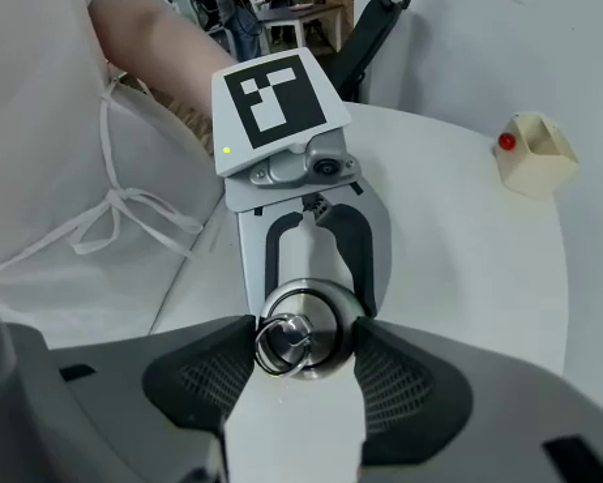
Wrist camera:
The lid at (306, 330) sits 90 mm from the camera.
Measured from the camera, the surface at (282, 243) is 283 mm away.
Of the surface at (402, 295) and the surface at (247, 85), the camera is closer to the surface at (247, 85).
Looking through the camera, the surface at (225, 92) is about 92 mm away.
Of the surface at (152, 367) and the surface at (428, 105), the one in front from the camera's view is the surface at (152, 367).
